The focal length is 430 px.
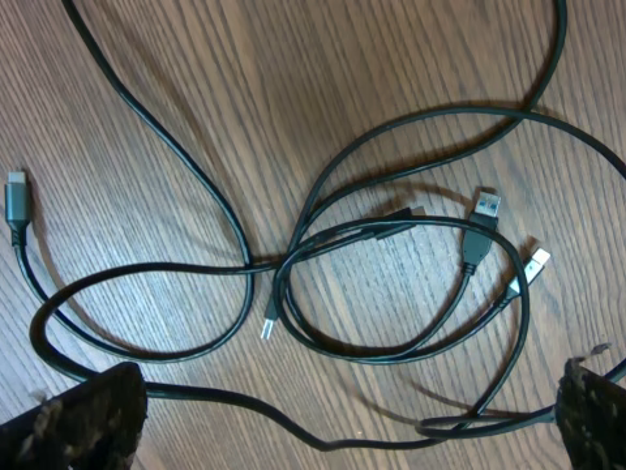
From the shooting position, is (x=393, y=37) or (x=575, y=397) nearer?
(x=575, y=397)

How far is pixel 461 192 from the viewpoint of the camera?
0.772 ft

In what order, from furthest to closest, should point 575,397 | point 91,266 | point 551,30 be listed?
point 91,266 > point 551,30 > point 575,397

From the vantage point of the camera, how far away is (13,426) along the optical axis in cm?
6.7

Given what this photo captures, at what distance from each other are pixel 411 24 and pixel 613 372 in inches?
9.71

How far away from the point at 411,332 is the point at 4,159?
0.854ft

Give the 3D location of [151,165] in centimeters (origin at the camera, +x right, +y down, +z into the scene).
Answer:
(-9.1, -4.0, 25.1)

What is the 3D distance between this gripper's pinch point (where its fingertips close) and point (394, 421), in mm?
210

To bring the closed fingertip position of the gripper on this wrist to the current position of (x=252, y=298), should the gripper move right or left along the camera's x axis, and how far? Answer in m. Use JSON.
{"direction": "left", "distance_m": 0.044}

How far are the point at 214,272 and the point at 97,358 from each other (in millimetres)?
105

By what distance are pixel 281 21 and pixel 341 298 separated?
158mm

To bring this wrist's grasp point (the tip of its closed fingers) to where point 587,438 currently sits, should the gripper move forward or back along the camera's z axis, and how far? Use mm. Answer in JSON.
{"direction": "back", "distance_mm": 19}

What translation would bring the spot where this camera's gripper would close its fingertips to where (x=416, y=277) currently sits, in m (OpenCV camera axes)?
(0.054, -0.008, 0.156)

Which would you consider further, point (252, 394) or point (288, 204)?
point (252, 394)

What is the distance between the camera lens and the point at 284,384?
0.280 meters

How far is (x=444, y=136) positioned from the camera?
229mm

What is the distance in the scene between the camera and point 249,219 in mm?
253

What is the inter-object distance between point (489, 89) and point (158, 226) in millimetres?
204

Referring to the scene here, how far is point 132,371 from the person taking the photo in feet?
0.310

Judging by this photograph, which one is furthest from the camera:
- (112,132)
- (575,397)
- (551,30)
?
(112,132)

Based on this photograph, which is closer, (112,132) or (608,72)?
(608,72)

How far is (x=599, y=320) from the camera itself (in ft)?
0.806

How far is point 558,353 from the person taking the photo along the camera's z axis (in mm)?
254

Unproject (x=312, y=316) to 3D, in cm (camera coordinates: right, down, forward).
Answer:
(0.0, 5.1, 26.4)

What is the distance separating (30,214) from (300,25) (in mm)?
191

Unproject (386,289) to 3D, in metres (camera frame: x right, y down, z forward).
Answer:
(0.045, 0.033, 0.255)

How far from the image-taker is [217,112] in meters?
0.239
